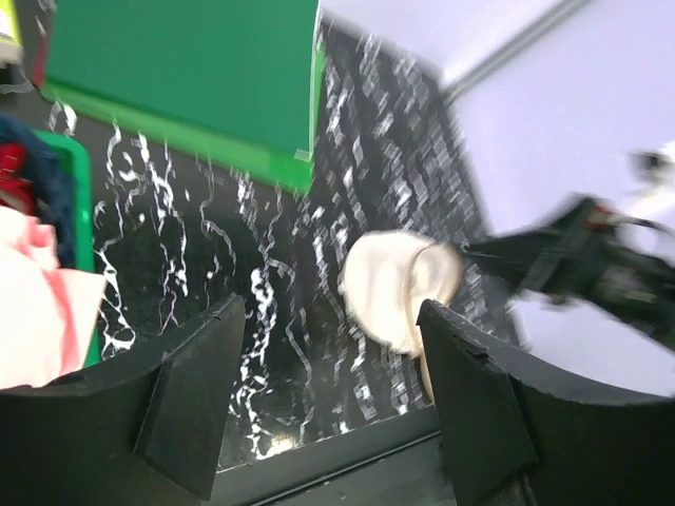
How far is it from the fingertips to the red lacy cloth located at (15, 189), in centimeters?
Approx. 28.1 centimeters
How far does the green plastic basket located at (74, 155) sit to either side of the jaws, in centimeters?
Left 21.9 centimeters
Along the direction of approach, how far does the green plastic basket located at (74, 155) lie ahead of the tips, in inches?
Approx. 7.9 inches
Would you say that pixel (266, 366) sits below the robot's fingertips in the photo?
Yes
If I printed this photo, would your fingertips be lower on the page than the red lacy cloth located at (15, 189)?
Yes
